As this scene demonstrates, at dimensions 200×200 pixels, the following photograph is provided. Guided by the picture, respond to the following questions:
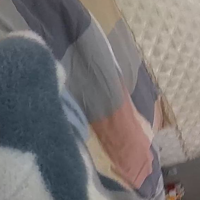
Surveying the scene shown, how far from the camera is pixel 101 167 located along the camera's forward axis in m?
0.563

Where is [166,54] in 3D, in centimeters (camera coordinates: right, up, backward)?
(23.9, 16.7, -91.2)

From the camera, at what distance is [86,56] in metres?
0.545

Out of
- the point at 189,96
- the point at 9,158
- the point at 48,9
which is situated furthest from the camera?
the point at 189,96

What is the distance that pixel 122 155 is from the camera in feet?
2.113

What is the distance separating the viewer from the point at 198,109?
105.7 cm

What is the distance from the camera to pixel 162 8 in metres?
0.825

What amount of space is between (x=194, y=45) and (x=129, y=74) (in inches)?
12.42

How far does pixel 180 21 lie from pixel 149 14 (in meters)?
0.112

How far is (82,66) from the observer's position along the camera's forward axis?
0.547 metres

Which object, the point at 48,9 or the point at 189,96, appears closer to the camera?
the point at 48,9

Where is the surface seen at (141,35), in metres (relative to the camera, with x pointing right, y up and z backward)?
(0.146, 0.218, -0.869)

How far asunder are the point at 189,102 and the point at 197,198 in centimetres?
75.6

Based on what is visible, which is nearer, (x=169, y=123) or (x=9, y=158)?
(x=9, y=158)

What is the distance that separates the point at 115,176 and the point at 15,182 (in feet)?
1.824

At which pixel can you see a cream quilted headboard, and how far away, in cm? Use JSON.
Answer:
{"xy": [168, 10], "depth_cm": 82.8}

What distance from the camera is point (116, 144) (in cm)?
62.8

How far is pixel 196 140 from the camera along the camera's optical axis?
45.86 inches
